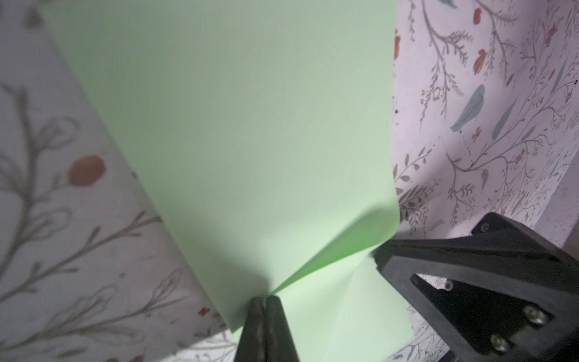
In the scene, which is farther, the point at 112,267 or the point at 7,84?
the point at 112,267

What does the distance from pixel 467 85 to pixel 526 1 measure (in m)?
0.054

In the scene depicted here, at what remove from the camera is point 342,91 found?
8.3 centimetres

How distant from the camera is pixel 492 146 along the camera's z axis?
0.623 ft

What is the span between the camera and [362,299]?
14.8 centimetres

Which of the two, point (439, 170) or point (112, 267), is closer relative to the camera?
point (112, 267)

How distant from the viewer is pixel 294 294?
105 mm

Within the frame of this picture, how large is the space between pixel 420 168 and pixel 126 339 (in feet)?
0.505

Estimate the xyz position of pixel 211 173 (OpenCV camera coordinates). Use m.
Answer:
(-0.023, -0.002, 0.064)

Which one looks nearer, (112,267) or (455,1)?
(112,267)

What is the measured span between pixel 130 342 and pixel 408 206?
0.149 meters

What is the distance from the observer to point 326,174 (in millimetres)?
92

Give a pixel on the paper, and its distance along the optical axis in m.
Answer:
[242,121], 0.065 m

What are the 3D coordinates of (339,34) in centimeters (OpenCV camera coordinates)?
(1.5, -4.4, 7.4)

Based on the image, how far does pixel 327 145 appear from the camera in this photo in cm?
8.8

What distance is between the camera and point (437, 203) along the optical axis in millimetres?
168

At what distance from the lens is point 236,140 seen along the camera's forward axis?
0.215 ft

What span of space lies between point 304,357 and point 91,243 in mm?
127
